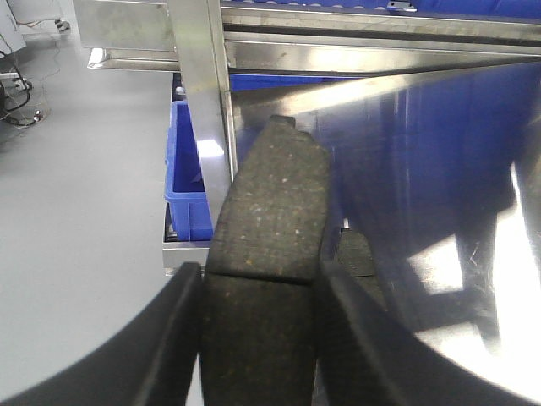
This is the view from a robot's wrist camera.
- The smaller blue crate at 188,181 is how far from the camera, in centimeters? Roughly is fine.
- 99 cm
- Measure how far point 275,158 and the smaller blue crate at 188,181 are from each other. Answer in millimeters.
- 870 mm
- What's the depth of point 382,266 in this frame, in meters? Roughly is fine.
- 0.37 m
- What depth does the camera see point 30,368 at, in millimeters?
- 1110 mm
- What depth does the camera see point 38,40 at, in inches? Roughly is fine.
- 96 in
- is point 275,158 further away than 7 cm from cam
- yes
